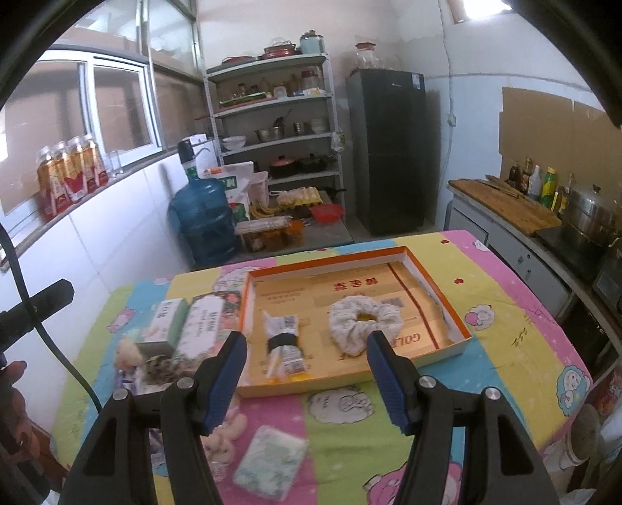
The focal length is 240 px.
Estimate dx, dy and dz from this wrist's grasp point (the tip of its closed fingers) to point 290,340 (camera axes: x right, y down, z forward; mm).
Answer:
(-23, 50, 163)

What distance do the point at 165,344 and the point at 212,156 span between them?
1763mm

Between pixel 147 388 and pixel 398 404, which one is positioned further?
pixel 147 388

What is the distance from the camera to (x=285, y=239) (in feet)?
3.633

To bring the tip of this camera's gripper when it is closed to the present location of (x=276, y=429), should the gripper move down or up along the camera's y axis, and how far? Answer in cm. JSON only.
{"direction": "down", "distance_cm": 14.2}

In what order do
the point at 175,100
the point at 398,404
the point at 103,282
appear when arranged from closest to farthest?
the point at 398,404, the point at 103,282, the point at 175,100

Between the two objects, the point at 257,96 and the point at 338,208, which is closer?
the point at 338,208

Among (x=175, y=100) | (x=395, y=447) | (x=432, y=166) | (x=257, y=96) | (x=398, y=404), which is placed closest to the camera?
(x=398, y=404)

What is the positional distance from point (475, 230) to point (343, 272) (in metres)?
0.934

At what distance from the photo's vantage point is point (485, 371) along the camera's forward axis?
229 mm

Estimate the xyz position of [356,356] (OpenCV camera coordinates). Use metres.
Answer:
(0.062, 0.110, 0.290)

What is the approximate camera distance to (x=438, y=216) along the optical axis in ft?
6.769

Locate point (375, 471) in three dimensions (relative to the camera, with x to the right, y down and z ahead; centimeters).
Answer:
(6.8, 20.3, 17.2)

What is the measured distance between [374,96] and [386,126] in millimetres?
261

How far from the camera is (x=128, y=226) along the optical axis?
0.628 meters

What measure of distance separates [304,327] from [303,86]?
2.191 metres

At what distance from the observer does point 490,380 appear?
216 millimetres

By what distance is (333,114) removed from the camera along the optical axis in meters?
1.613

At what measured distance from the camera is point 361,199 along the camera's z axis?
2153 millimetres

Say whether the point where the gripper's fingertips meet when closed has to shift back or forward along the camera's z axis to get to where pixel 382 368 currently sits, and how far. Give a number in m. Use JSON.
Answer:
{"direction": "back", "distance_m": 0.038}

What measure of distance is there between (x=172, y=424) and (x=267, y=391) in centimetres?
22.0

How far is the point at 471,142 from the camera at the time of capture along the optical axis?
1.284 metres

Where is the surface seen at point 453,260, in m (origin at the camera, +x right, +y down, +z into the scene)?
(0.294, -0.023, 0.422)

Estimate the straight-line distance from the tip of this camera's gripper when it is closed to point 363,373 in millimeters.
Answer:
154

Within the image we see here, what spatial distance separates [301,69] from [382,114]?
3.002 ft

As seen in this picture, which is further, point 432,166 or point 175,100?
point 432,166

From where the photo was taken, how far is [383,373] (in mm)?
90
